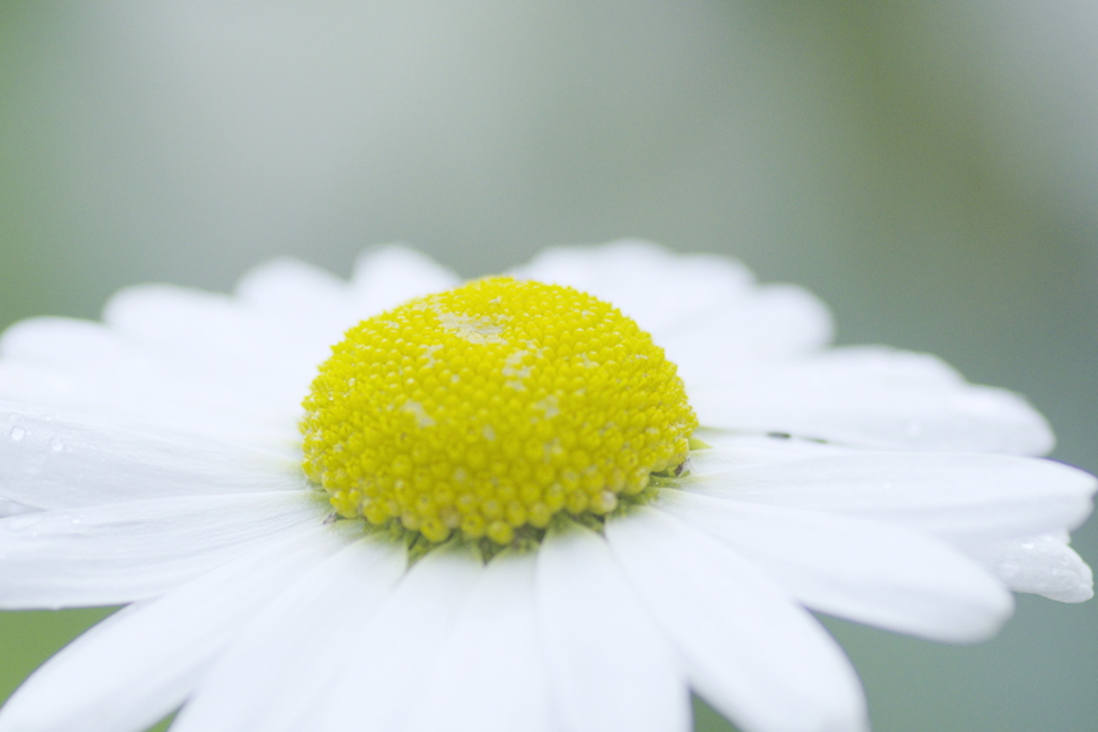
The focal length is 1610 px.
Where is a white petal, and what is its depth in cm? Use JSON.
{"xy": [905, 487], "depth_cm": 6.0}
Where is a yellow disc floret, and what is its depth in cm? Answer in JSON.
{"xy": [495, 411], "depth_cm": 6.2}
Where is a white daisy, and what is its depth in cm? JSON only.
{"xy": [467, 537], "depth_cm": 6.1}
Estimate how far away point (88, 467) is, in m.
0.065
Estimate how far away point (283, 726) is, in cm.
5.2
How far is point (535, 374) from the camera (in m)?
0.064
